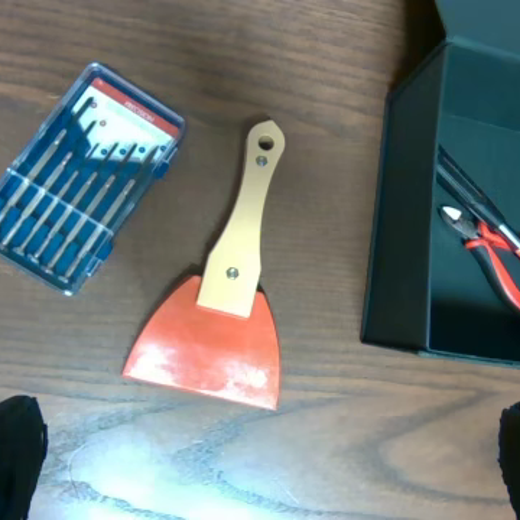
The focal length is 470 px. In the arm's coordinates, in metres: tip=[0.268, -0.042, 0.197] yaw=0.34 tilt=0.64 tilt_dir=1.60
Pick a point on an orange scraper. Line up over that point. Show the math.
Orange scraper: at (207, 344)
Spot straight below the gripper: (199, 363)
Offset right in the picture ≈ 0.004 m
Offset up in the picture ≈ 0.011 m
Picture right, in the arm's axes = (cos(yaw), sin(yaw)) = (cos(0.34), sin(0.34)) = (0.943, 0.333)
Picture up, in the arm's axes = (-sin(yaw), cos(yaw)) = (-0.333, 0.943)
Move = offset right × picture right + offset up × picture up = 0.004 × (0.943, 0.333) + 0.011 × (-0.333, 0.943) = (0.000, 0.012) m
Target = tip + move = (0.268, -0.042) + (0.000, 0.012) = (0.268, -0.030) m
Length of the move = √(0.000² + 0.012²) = 0.012 m
Lined up to begin with (within 0.02 m)? 0.012 < 0.02, so yes
